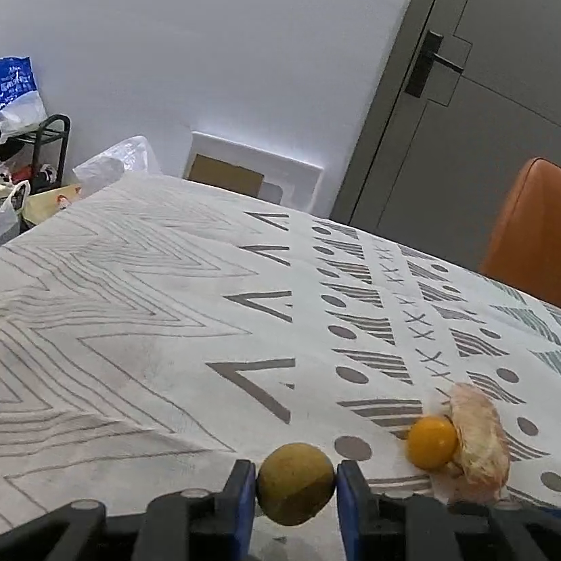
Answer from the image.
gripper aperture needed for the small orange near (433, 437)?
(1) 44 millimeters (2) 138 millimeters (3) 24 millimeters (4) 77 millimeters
3

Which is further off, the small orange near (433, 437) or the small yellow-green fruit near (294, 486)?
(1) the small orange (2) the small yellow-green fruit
1

